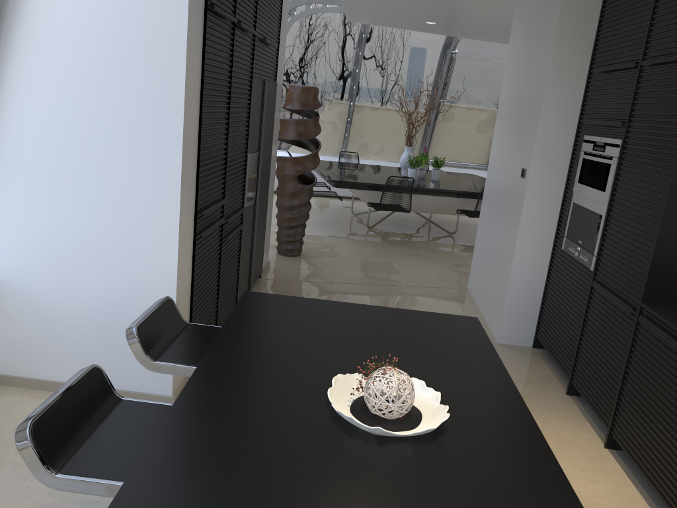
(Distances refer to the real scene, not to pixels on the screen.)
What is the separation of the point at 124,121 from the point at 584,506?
2.83 m

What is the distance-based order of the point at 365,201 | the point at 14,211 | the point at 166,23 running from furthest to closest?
the point at 365,201 → the point at 14,211 → the point at 166,23

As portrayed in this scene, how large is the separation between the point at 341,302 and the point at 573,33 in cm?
282

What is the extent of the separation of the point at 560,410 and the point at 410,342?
195 centimetres

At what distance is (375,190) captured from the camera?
7.57 metres

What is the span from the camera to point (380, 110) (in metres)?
10.8

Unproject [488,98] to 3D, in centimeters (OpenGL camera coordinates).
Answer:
(283, 293, -1108)

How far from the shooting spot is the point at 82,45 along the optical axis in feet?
9.05

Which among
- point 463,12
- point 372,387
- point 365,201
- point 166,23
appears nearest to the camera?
point 372,387

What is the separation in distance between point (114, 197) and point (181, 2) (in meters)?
0.98

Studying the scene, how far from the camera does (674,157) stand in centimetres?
288

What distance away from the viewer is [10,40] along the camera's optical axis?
277 cm

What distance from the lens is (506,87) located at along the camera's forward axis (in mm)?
5351

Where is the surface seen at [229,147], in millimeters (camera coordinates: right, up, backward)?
(-704, 687, -3774)

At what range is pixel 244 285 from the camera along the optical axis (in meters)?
4.79

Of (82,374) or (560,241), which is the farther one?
(560,241)

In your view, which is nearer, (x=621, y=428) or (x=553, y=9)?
(x=621, y=428)

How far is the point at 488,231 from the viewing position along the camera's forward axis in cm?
541

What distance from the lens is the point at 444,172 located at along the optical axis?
9.92m

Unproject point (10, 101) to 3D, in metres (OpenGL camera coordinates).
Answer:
(-1.59, 0.74, -2.84)

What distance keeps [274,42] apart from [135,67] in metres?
2.31

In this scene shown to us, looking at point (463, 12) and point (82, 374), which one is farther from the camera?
point (463, 12)

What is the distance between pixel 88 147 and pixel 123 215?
365 mm
